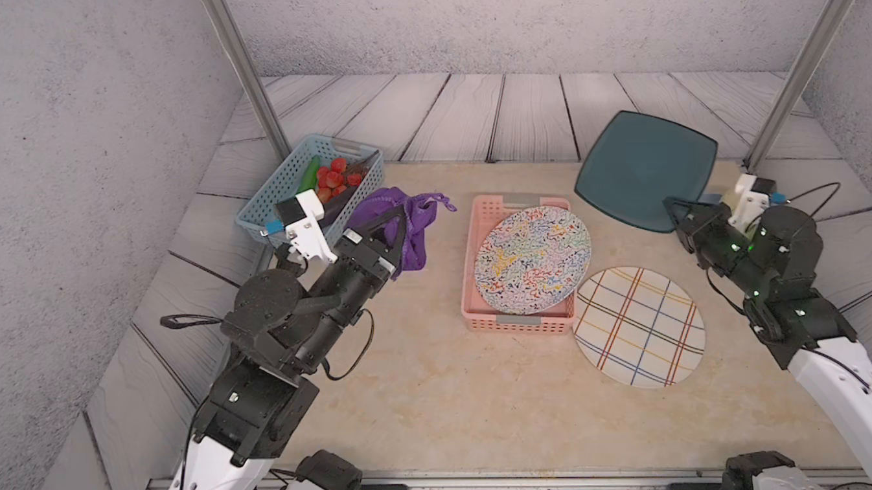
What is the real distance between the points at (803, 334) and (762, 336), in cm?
4.4
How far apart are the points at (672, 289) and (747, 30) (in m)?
0.556
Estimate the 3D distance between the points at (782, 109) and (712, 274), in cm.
66.2
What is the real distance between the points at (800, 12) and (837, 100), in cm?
19.1
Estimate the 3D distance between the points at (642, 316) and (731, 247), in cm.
36.5
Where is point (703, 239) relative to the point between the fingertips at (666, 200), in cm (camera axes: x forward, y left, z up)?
-8.8, -1.9, -5.2
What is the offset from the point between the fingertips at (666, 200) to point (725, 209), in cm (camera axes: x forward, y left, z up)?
-10.4, -4.2, -1.1
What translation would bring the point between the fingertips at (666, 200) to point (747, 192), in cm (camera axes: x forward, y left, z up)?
-6.8, -9.0, 1.2
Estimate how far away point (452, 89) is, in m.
1.118
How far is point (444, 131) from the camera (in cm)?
120.3
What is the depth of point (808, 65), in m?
1.028
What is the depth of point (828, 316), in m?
0.541
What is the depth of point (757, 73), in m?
1.079
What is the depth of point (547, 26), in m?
0.997
